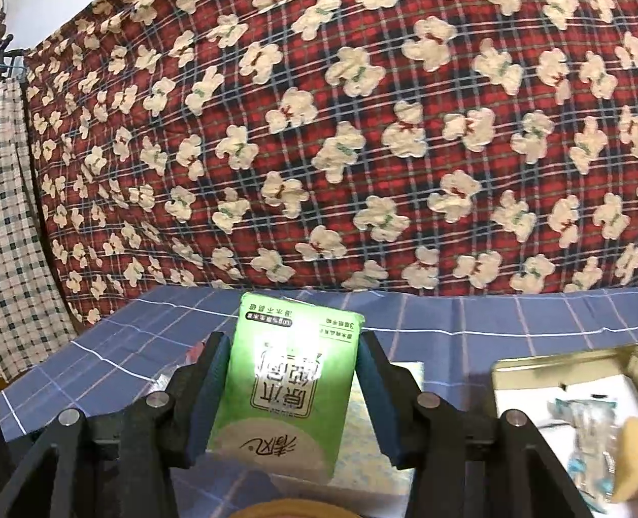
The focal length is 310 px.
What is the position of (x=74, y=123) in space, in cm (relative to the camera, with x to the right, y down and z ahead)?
(-59.4, -34.1, 53.7)

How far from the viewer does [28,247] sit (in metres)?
0.653

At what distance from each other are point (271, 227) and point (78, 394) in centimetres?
39.1

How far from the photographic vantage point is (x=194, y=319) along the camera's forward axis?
486 millimetres

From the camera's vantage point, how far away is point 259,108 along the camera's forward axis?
1.346 ft

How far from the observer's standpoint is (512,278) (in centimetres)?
41.8

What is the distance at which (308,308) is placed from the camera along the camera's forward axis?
118 millimetres

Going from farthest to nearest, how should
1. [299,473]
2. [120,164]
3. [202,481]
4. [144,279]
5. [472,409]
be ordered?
[144,279], [120,164], [472,409], [202,481], [299,473]

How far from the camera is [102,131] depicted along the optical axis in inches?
20.30

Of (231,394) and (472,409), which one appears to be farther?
(472,409)

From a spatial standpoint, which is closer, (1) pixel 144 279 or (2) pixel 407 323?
(2) pixel 407 323

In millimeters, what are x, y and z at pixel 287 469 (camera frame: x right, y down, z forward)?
(-10, 75, 93)

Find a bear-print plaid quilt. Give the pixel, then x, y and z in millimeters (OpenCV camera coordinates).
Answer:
[389,112], at (94, -187, 365)

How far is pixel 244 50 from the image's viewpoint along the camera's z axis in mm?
387

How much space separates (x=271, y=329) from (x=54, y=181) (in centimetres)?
97.2

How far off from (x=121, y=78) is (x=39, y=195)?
1.847 ft

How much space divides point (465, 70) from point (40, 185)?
3.684ft

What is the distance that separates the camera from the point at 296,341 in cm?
11.3
